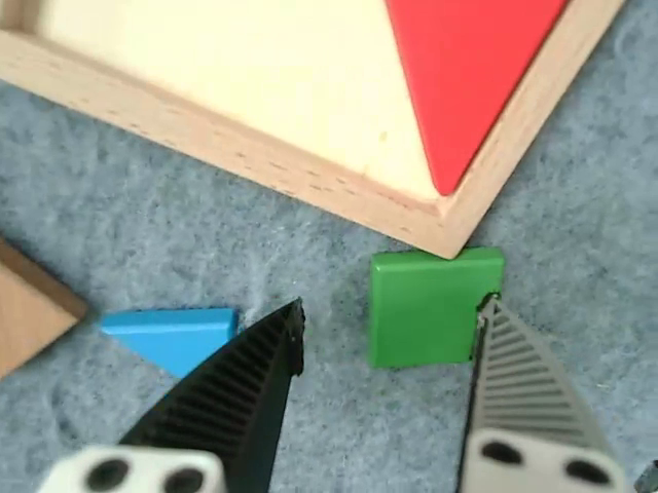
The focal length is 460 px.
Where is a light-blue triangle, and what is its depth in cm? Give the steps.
Position in the image: (177, 339)
Edges: (168, 311), (170, 373)
Span in the image = sqrt((170 - 168)^2 + (373 - 311)^2) = 62 px
Actual span: about 1.8 cm
Distance = focal length * actual span / span in the image = 460 * 1.8 / 62 = 13.4 cm
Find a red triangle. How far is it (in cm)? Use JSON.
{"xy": [467, 50], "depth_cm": 9.7}
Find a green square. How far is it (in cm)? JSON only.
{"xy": [426, 297], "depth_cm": 12.5}
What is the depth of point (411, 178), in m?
0.12
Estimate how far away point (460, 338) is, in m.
0.13
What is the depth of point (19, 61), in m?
0.09
